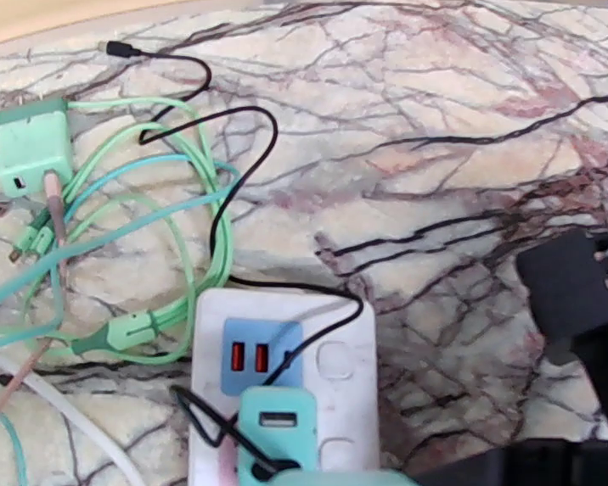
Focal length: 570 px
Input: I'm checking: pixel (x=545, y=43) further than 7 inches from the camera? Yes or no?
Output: Yes
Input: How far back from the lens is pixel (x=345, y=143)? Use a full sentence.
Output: In camera coordinates, pixel (x=345, y=143) has a depth of 13.0 inches.
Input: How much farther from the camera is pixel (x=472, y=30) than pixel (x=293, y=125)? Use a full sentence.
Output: The camera's distance to pixel (x=472, y=30) is greater than its distance to pixel (x=293, y=125) by 3.1 inches.
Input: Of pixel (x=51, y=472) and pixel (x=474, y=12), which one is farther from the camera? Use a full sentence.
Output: Seen from the camera, of pixel (x=474, y=12) and pixel (x=51, y=472) the further one is pixel (x=474, y=12).
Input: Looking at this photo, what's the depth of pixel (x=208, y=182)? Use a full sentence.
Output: Relative to the camera, pixel (x=208, y=182) sits at a depth of 11.8 inches.
